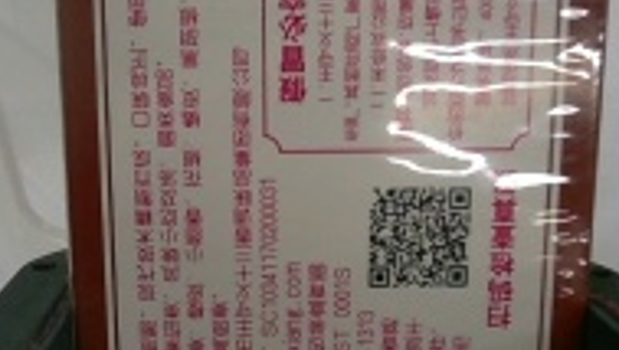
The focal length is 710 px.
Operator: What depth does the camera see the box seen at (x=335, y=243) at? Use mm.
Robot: Somewhere near 74 mm.
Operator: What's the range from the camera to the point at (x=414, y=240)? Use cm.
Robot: Estimated at 7.5 cm.
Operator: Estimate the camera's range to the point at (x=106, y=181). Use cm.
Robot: Close to 7.3 cm.
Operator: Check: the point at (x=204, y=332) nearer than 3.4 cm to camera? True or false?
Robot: False
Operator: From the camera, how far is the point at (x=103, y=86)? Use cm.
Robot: It's about 7.2 cm away.
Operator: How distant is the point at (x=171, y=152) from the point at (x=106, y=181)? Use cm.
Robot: Around 0.8 cm, point to point.
